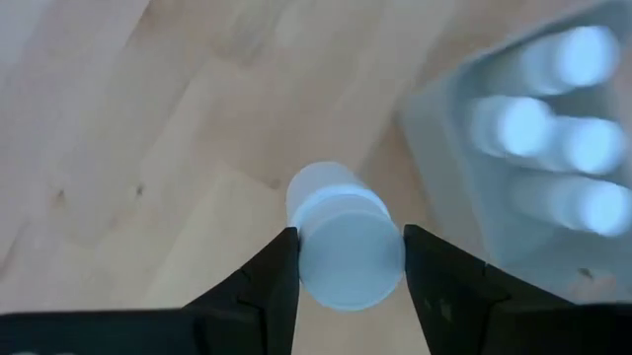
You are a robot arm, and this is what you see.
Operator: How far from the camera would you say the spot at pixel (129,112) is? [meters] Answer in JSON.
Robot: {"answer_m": 0.219}
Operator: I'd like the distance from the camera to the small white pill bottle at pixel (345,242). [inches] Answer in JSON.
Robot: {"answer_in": 4.0}
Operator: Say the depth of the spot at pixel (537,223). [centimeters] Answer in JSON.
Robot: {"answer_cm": 28.8}
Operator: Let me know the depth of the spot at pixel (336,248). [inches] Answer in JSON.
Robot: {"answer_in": 4.0}
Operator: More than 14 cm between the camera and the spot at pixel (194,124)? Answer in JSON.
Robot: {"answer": true}
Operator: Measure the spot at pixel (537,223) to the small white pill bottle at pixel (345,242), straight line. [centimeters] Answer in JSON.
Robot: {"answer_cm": 26.8}
